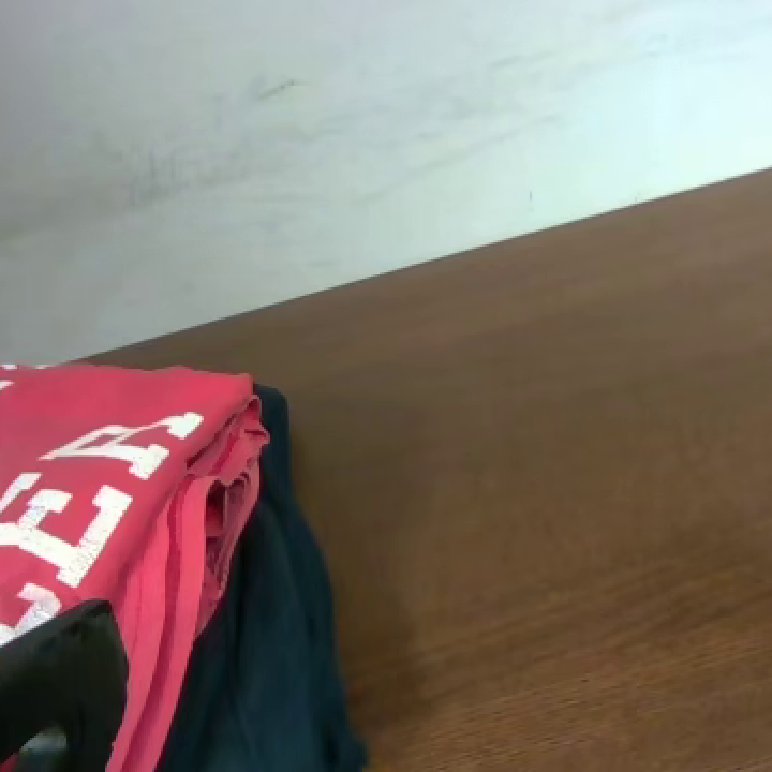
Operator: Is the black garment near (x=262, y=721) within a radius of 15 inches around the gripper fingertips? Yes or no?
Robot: yes
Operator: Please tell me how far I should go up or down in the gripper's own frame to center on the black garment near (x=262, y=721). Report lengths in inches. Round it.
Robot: For the arm to point straight at the black garment near (x=262, y=721), its up/down shift in gripper coordinates is 5 inches down.
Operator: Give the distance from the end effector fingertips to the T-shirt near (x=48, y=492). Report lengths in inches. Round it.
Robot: The separation between the fingertips and the T-shirt near (x=48, y=492) measures 8 inches.
